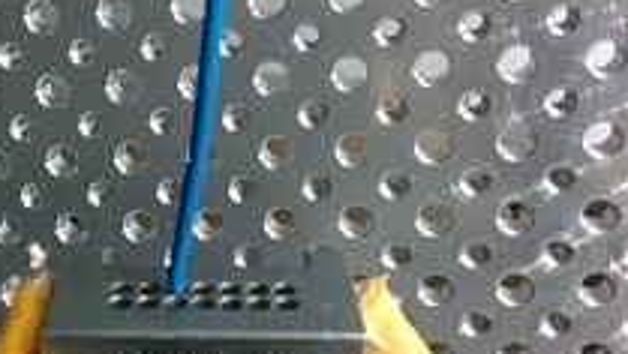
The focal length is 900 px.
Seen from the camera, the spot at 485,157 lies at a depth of twenty-four centimetres.
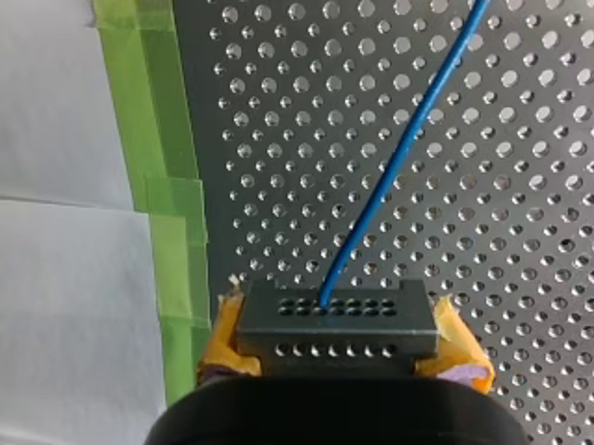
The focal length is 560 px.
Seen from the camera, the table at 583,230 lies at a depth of thirty-three centimetres.
